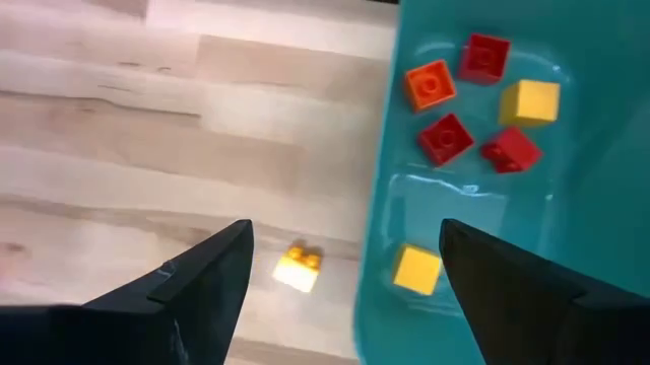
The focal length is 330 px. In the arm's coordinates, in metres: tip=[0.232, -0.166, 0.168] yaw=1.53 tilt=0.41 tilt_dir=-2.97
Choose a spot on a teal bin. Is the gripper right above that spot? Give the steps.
Teal bin: at (599, 183)
Going straight down, the gripper lands at: (354, 210)
Error right in the image ≈ 0.183 m
Error up in the image ≈ 0.023 m
Image right, in the arm's axes = (cos(yaw), sin(yaw)) = (cos(1.53), sin(1.53)) = (0.041, 0.999)
Image up, in the arm's axes = (-sin(yaw), cos(yaw)) = (-0.999, 0.041)
Move = error right × image right + error up × image up = 0.183 × (0.041, 0.999) + 0.023 × (-0.999, 0.041) = (-0.015, 0.184) m
Goal = tip + move = (0.232, -0.166) + (-0.015, 0.184) = (0.217, 0.018) m
Distance to move = √((-0.015)² + 0.184²) = 0.185 m
Lined up (within 0.02 m)? 0.185 ≥ 0.02, so no
